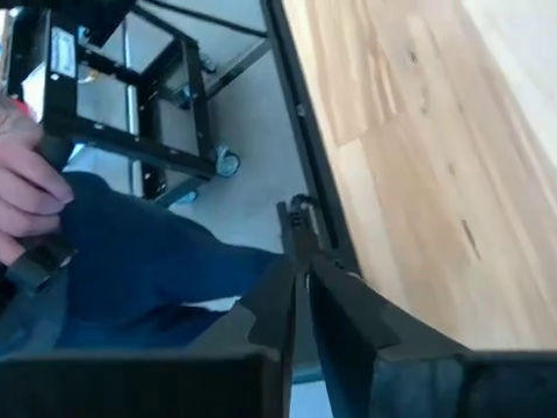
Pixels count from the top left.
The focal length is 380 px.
Pixel (287, 276) nearer to the lens than pixel (393, 269)? Write 1 for yes and 0 for no.
Answer: 1
Depth reading at pixel (77, 76)? Answer in mm.
Answer: 1231 millimeters
How far away from the viewer does pixel (551, 156) sit? Answer in mm.
Answer: 157 millimeters
Is pixel (331, 240) more distant from the camera than 130 millimeters? Write 1 for yes and 0 for no.
Answer: 1
Need depth of pixel (505, 345) from the camera. Answer in mm.
Answer: 156 millimeters
From where this photo was taken, how far away is pixel (512, 43)? Answer in mm.
Answer: 175 millimeters
If you measured straight from pixel (77, 76) to pixel (505, 345) with a ruler, what would you get? Answer in mm.
Answer: 1410 millimeters
